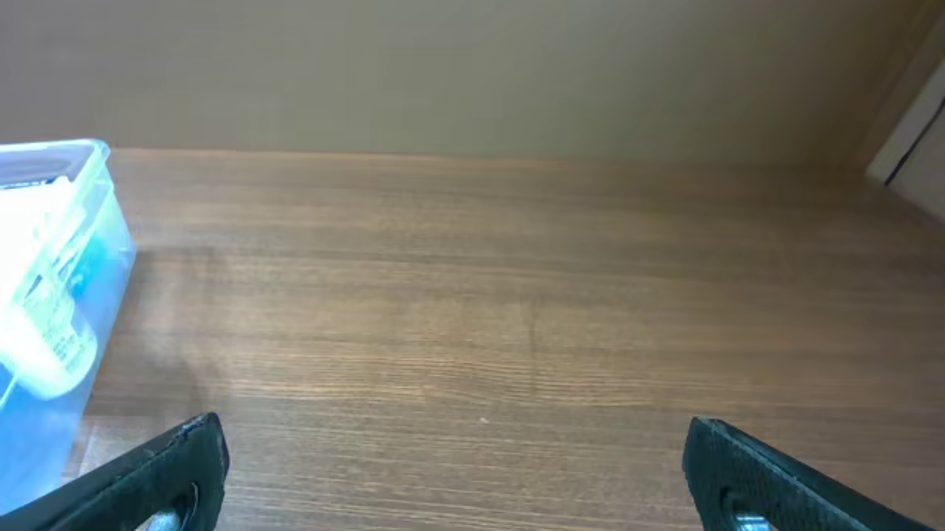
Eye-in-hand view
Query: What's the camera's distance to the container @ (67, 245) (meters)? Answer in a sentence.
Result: Measured from the camera, the container is 0.268m away.
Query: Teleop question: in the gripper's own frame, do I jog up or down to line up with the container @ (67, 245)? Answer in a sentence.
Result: For pointing at the container @ (67, 245), the required vertical shift in the gripper's frame is down.
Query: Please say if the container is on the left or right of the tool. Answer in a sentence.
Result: Relative to my fingers, the container is on my left.
